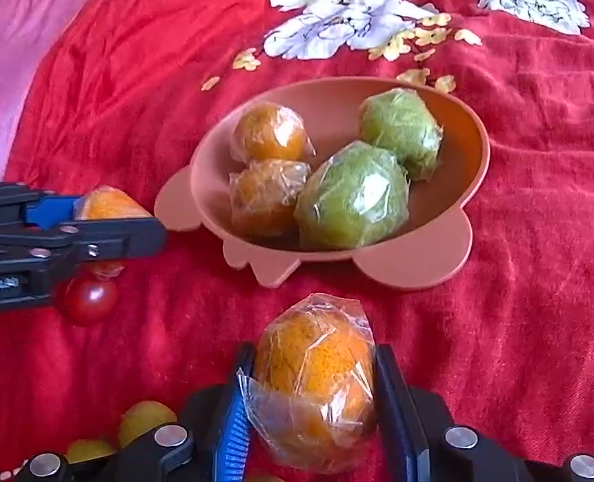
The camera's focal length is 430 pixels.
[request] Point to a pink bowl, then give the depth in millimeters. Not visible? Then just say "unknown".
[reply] <465, 129>, 195 millimetres
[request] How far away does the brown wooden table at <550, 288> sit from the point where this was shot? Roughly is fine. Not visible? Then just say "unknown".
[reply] unknown
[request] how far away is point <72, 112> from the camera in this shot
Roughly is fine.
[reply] Approx. 359 millimetres
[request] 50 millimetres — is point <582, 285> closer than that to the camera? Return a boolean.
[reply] False
